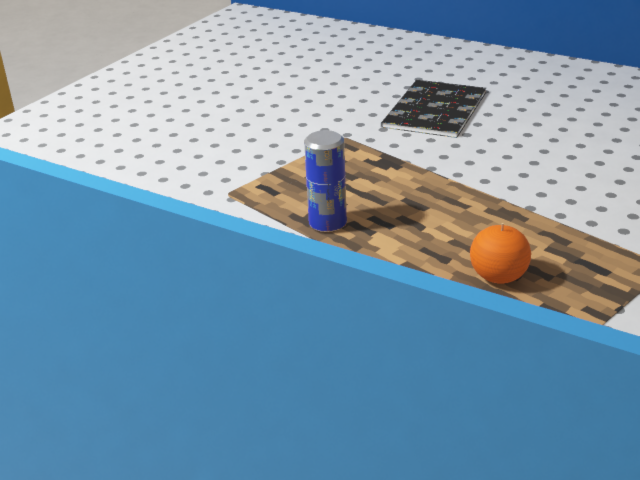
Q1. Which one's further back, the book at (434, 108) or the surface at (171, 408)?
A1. book at (434, 108)

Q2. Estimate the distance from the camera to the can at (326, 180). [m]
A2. 1.21

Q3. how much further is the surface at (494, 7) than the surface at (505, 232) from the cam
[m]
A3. 0.68

